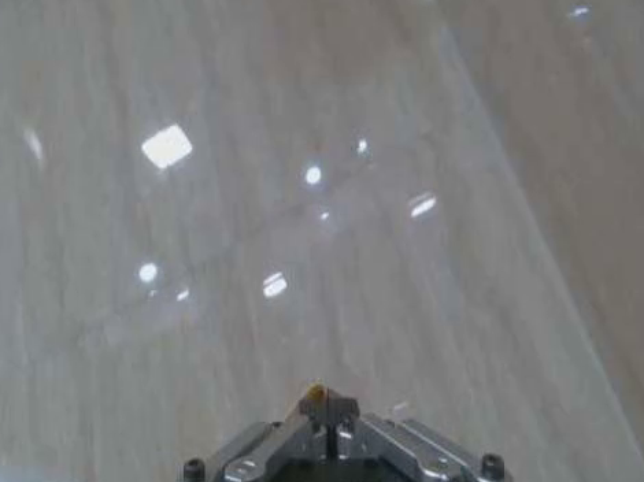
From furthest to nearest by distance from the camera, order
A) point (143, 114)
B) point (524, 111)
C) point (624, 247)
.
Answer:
point (143, 114) → point (524, 111) → point (624, 247)

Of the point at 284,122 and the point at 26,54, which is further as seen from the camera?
the point at 26,54

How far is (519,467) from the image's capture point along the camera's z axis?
51.7cm

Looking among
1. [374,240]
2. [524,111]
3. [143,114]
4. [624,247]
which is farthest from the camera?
[143,114]

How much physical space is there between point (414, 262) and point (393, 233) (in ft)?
0.147

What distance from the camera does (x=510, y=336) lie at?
562 millimetres

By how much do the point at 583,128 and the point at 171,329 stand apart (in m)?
0.573

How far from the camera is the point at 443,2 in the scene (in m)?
0.696

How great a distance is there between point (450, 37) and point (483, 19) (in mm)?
127

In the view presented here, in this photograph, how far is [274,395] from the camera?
61.4 centimetres

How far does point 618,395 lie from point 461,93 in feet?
1.215

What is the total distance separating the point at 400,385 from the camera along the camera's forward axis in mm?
577

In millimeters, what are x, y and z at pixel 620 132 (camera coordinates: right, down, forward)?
(257, -70, 387)

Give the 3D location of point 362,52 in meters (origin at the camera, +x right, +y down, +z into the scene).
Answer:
(0.066, -0.231, 0.739)

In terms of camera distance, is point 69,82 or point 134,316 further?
point 69,82

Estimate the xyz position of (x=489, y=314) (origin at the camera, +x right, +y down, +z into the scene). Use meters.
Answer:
(0.219, 0.072, 0.576)

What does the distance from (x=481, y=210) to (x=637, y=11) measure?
0.304 m

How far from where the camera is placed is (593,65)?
392mm

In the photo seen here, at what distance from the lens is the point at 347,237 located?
2.155 feet

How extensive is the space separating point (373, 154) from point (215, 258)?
0.274 metres

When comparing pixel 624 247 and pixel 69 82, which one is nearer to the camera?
pixel 624 247

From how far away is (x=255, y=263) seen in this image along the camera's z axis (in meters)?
0.678

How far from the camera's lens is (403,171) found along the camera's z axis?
0.666 m
